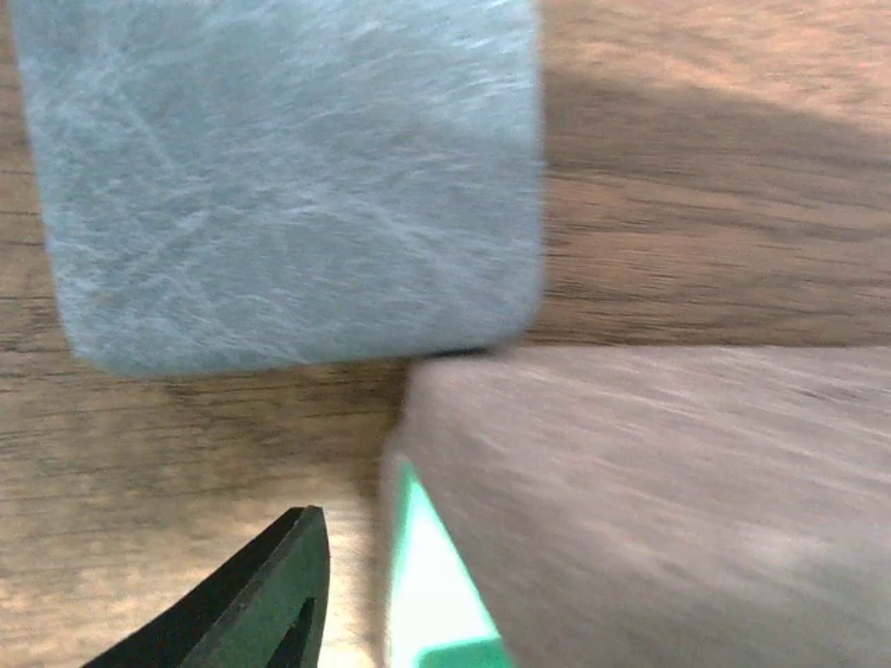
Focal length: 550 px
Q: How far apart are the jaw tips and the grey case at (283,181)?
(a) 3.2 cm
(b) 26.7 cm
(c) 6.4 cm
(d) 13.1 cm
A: c
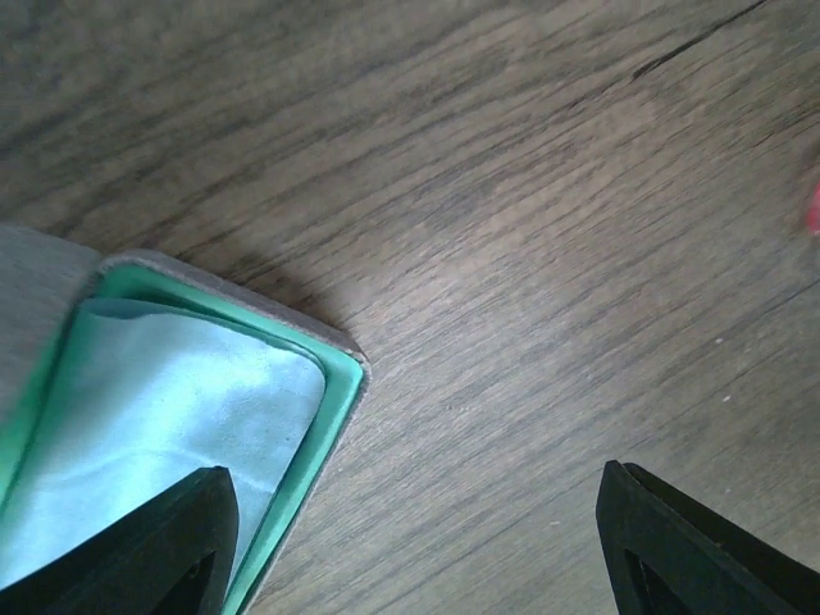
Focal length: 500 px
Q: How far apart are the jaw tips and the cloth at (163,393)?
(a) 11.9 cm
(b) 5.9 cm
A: b
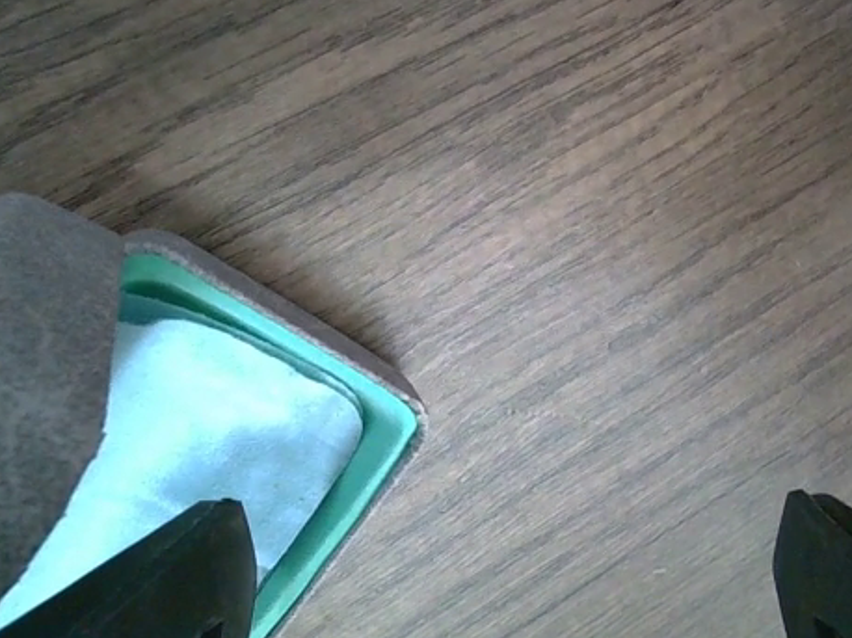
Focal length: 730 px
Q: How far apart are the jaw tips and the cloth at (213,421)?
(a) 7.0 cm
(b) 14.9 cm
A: a
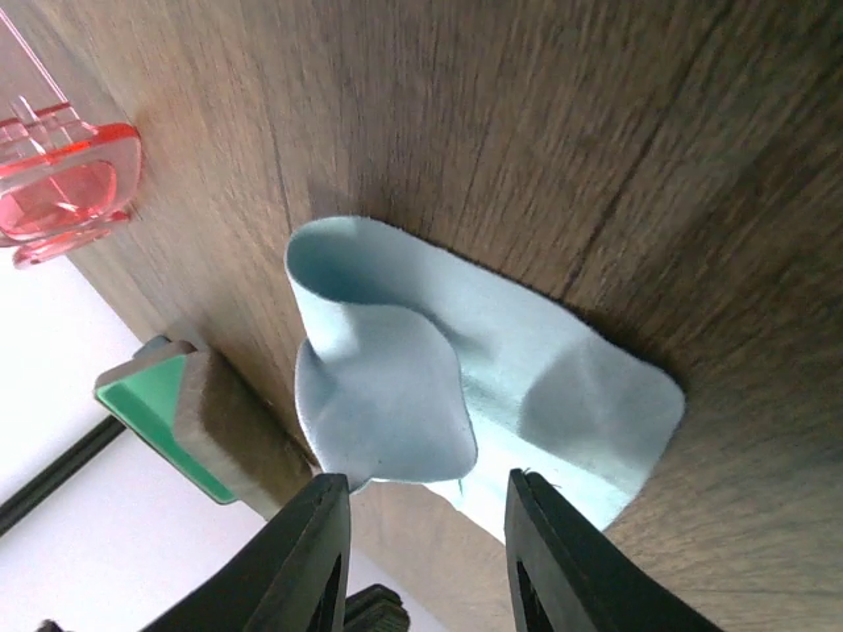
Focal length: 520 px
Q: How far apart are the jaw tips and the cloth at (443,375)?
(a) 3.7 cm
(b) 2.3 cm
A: b
